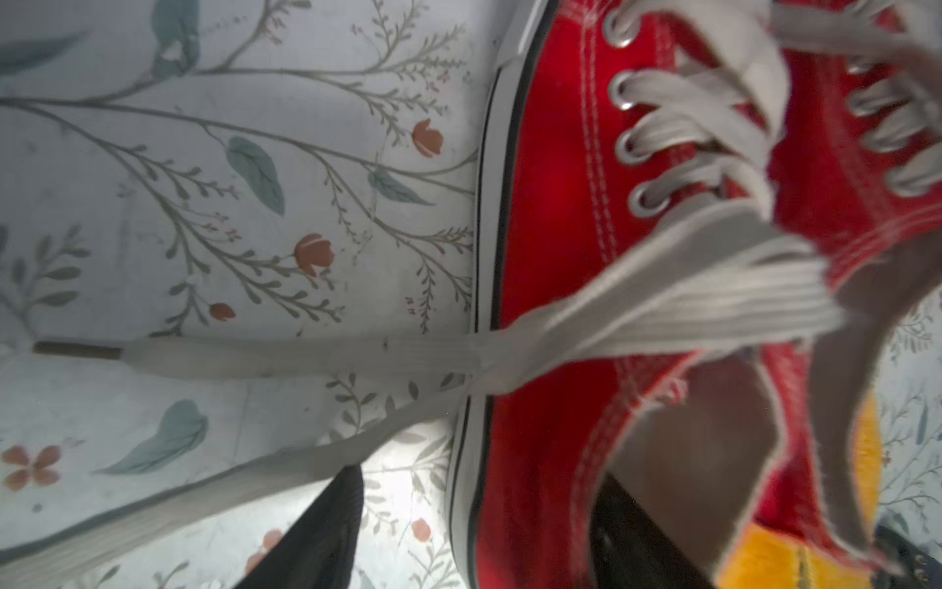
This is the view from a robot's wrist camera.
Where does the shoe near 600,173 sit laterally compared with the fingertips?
Right: 3.6 cm.
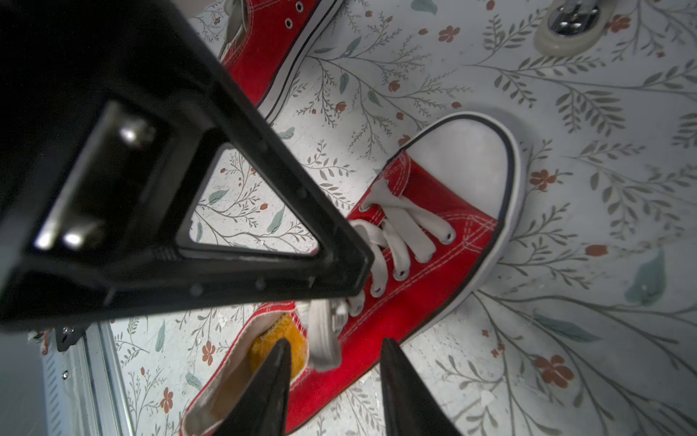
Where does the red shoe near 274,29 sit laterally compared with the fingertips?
Left: 6.4 cm.
